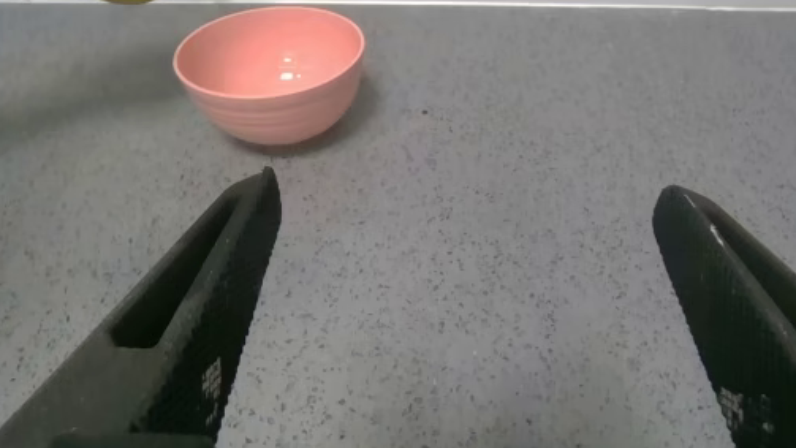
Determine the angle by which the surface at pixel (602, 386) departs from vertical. ~90°
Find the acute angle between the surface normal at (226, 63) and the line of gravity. ~65°
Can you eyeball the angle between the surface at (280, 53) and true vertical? ~31°
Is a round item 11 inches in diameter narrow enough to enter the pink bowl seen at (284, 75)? No
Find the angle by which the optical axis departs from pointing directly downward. ~44°
